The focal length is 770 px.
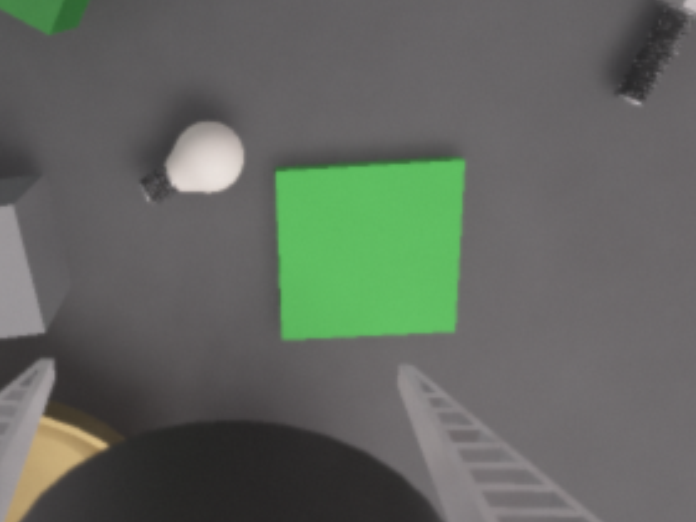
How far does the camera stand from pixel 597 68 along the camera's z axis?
0.307 m

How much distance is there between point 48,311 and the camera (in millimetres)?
268

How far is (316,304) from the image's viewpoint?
1.034ft

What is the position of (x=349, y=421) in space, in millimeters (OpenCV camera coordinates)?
(0, 72, 344)

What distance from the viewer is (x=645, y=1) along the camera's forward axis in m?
0.301

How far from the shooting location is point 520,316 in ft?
1.107

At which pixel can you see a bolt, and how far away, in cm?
(669, 31), 29.3 cm

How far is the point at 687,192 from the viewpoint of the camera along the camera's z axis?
0.328 meters

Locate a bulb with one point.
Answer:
(197, 162)

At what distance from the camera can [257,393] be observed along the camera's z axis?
33.4 centimetres

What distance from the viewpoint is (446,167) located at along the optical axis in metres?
0.303

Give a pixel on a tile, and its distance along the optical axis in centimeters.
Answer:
(369,247), 31.0 centimeters
